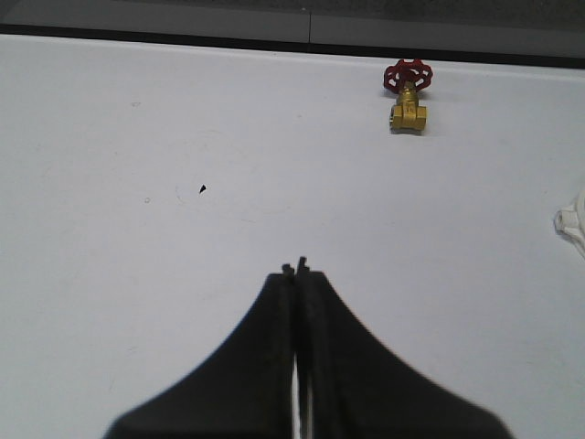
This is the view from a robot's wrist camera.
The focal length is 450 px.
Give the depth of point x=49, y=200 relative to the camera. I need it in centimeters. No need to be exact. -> 42 centimetres
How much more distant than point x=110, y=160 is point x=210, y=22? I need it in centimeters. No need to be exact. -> 11 centimetres
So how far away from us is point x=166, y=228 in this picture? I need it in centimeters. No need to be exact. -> 40 centimetres
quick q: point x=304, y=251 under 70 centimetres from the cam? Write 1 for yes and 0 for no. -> 1
